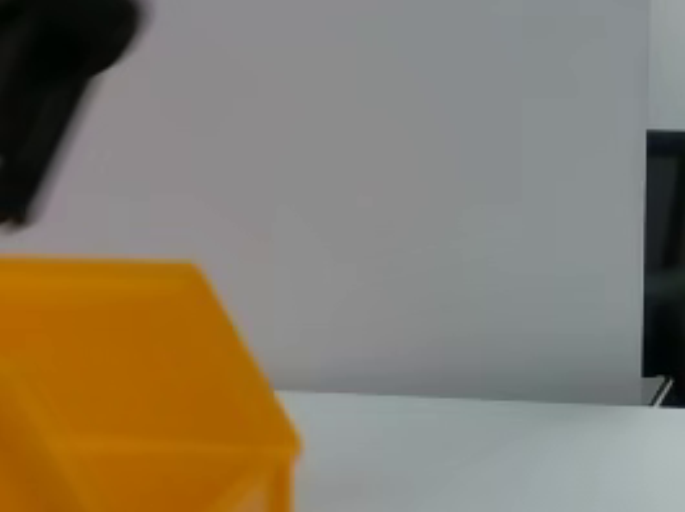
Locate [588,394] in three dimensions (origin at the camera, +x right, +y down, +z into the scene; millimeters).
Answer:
(129, 73, 820)

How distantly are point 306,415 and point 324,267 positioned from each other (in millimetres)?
93

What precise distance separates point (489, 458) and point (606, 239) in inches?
6.38

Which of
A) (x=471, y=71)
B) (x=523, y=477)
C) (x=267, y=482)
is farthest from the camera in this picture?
(x=471, y=71)

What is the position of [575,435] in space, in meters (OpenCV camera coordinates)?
(0.109, 0.084, 0.729)

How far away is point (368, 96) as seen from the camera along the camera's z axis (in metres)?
0.818

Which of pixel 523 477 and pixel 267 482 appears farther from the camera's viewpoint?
pixel 523 477

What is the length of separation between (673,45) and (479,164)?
1.977m

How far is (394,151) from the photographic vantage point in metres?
0.820

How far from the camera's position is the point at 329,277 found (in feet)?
2.751

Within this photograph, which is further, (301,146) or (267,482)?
(301,146)

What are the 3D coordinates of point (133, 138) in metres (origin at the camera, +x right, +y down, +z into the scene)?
(-0.109, -0.062, 0.848)

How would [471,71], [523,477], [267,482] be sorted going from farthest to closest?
1. [471,71]
2. [523,477]
3. [267,482]

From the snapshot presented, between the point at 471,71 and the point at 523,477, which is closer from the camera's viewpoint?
the point at 523,477

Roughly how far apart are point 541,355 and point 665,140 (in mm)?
1028

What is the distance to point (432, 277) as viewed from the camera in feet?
2.713

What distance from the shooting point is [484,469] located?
68.6 centimetres

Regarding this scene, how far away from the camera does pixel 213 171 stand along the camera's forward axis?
33.16 inches

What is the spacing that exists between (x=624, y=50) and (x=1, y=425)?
474mm

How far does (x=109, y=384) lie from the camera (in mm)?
530

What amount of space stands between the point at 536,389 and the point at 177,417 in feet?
1.105

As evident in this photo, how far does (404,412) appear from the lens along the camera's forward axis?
2.559ft

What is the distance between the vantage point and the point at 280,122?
0.830 meters
